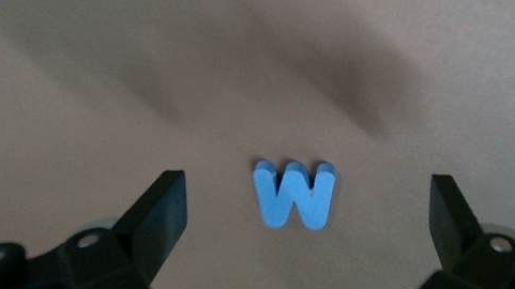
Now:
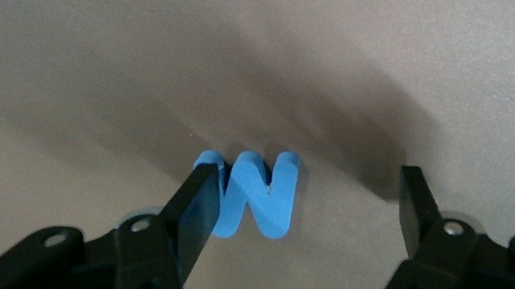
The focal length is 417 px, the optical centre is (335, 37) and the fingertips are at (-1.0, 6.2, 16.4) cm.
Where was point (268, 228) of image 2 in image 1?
[310, 222]
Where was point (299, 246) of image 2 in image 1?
[336, 236]
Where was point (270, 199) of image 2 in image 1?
[312, 199]
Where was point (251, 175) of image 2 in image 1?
[297, 180]
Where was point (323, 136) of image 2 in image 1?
[356, 146]
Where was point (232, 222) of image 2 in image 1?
[282, 215]
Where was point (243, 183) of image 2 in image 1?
[291, 187]
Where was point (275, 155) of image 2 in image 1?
[316, 166]
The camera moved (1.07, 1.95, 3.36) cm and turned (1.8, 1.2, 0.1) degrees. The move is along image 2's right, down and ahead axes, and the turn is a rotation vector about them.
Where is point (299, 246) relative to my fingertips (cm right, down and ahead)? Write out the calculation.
Same point in image 1: (336, 236)
Lens distortion: small
Corrected for the turn = (336, 236) rotated by (-1.8, -1.2, -0.1) degrees = (328, 252)
Disparity in x = 328 - 299 = 29 px
Pixels from centre = 328 - 335 = -7 px
Depth = (focal length × move right - pixels from centre × move ahead) / disparity = (417 × 1.07 - (-7) × 3.36) / 29 = (446.19 - (-23.52)) / 29 = 469.71 / 29 = 16.2 cm
Right of the camera = (x - centre x) × depth / focal length = (299 - 335) × 16.2 / 417 = -1.4 cm
Down from the camera = (y - centre y) × depth / focal length = (246 - 37) × 16.2 / 417 = 8.1 cm
From the fingertips = (right, down, depth) - fingertips = (-1.4, 8.1, 16.2) - (-1.0, 6.2, 16.4) = (-0.4, 1.9, -0.2) cm
If I closed now, would that point be between the fingertips? no
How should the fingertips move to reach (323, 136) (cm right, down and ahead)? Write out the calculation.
Same point in image 1: (356, 146)
Lens distortion: small
Corrected for the turn = (356, 146) rotated by (-1.8, -1.2, -0.1) degrees = (348, 160)
Disparity in x = 348 - 323 = 25 px
Pixels from centre = 348 - 335 = 13 px
Depth = (focal length × move right - pixels from centre × move ahead) / disparity = (417 × 1.07 - 13 × 3.36) / 25 = (446.19 - 43.68) / 25 = 402.51 / 25 = 16.1 cm
Right of the camera = (x - centre x) × depth / focal length = (323 - 335) × 16.1 / 417 = -0.5 cm
Down from the camera = (y - centre y) × depth / focal length = (136 - 37) × 16.1 / 417 = 3.8 cm
From the fingertips = (right, down, depth) - fingertips = (-0.5, 3.8, 16.1) - (-1.0, 6.2, 16.4) = (0.5, -2.4, -0.3) cm
If I closed now, would that point be between the fingertips? no
